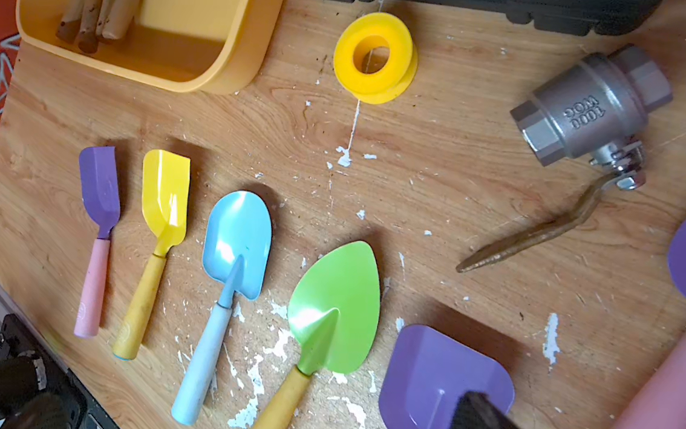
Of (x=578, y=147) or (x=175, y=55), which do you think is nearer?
(x=578, y=147)

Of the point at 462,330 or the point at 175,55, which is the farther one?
the point at 175,55

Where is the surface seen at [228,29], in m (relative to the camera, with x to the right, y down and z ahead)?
(-0.115, -0.173, 0.382)

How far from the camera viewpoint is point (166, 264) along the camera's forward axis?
0.404 m

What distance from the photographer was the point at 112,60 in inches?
16.04

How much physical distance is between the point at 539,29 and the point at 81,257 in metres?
0.505

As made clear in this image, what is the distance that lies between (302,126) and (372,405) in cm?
21.4

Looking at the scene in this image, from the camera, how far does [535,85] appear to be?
29.5cm

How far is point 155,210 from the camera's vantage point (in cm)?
39.5

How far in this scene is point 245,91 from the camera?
375mm

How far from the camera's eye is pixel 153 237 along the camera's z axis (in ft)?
1.359

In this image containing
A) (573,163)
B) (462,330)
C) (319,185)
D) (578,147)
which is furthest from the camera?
(319,185)

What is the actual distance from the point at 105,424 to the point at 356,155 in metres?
0.402

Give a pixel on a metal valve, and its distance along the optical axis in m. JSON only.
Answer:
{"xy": [589, 114], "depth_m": 0.247}

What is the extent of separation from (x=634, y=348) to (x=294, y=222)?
0.228 metres

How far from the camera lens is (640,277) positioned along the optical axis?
277 mm

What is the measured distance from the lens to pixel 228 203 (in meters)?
0.360

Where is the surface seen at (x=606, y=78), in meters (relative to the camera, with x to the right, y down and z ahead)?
(0.133, -0.068, 0.242)
